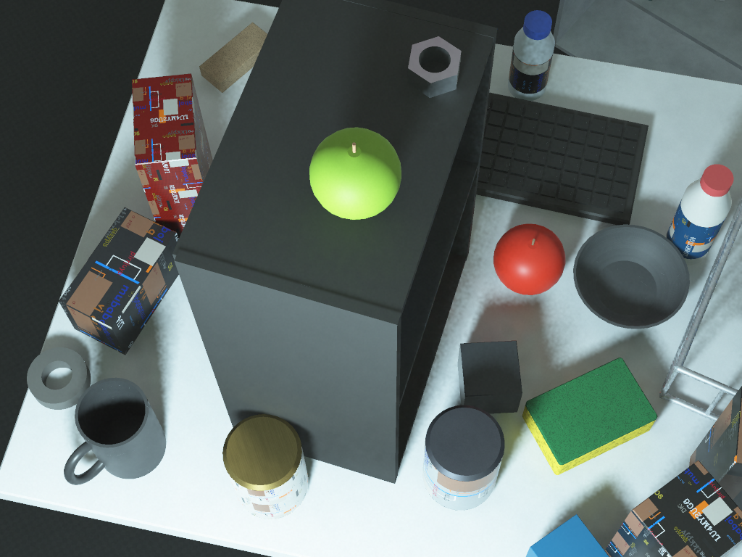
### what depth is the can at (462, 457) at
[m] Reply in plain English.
Looking through the camera, the can at (462, 457) is about 1.15 m away.

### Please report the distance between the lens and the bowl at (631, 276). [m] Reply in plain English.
Seen from the camera, the bowl at (631, 276) lies at a depth of 1.34 m.

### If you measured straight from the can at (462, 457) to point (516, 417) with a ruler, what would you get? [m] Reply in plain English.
Straight-line distance, the can at (462, 457) to point (516, 417): 0.15 m.

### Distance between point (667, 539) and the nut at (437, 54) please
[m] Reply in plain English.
distance from point (667, 539) to the nut at (437, 54) is roughly 0.44 m

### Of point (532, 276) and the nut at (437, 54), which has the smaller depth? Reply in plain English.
Looking at point (532, 276) and the nut at (437, 54), the camera sits closer to the nut at (437, 54).

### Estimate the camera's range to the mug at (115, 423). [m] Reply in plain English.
The camera is separated from the mug at (115, 423) by 1.28 m.

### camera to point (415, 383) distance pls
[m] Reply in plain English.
Point (415, 383) sits 1.29 m from the camera.

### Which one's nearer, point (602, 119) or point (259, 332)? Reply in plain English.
Looking at point (602, 119) and point (259, 332), the camera sits closer to point (259, 332).

